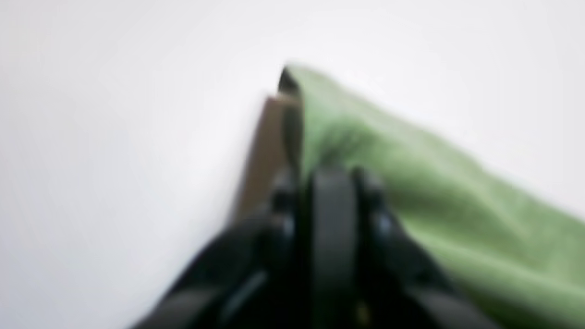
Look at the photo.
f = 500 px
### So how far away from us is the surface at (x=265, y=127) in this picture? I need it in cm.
Approx. 17.1 centimetres.

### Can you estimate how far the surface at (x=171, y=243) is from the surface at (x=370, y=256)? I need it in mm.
Approx. 72 millimetres.

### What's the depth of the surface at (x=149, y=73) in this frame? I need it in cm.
Approx. 17.2 centimetres.

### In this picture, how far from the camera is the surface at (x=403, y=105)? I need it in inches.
Approx. 7.4 inches.

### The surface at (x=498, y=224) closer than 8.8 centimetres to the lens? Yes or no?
No.

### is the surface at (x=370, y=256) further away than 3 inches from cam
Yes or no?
Yes.

